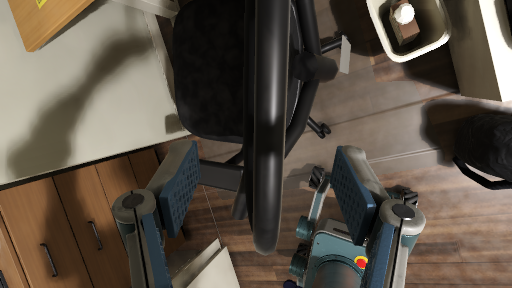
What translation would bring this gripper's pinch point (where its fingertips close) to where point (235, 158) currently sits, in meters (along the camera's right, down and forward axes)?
(-0.073, 0.034, 0.729)

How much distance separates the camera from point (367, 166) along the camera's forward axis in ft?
0.395

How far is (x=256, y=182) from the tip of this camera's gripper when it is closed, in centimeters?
6.9

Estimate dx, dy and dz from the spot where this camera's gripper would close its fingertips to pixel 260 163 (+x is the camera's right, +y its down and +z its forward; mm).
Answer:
(-2, 1, 59)

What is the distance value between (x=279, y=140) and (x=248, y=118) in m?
0.034

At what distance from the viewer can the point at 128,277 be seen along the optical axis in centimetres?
134.5

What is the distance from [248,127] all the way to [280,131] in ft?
0.102

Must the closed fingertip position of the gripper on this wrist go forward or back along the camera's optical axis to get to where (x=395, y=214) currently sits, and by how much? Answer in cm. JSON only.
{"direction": "back", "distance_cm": 4.2}

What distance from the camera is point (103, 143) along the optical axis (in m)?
1.094

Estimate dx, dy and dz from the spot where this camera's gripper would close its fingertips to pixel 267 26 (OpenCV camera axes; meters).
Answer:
(0.003, -0.091, 0.036)

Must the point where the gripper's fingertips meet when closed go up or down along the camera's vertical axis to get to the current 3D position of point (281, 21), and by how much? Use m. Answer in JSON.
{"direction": "up", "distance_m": 0.095}

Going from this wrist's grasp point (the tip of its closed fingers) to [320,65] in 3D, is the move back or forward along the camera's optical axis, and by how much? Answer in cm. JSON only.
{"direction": "forward", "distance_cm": 38.1}

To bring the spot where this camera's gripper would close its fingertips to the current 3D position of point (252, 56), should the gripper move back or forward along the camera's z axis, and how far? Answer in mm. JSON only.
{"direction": "forward", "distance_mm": 54}

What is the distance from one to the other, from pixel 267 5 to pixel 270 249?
197mm

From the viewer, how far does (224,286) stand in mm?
1550

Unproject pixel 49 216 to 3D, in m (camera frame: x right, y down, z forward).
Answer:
(-0.884, 0.310, 1.115)

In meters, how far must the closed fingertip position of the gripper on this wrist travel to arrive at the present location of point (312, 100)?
0.428

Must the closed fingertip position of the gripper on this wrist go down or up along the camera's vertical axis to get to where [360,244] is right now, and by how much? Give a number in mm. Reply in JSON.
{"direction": "down", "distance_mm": 29}

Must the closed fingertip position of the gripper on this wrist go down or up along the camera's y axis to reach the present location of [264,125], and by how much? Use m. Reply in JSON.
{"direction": "up", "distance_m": 0.027}

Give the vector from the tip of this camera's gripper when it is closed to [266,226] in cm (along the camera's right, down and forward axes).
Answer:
(0.3, 5.3, 7.6)
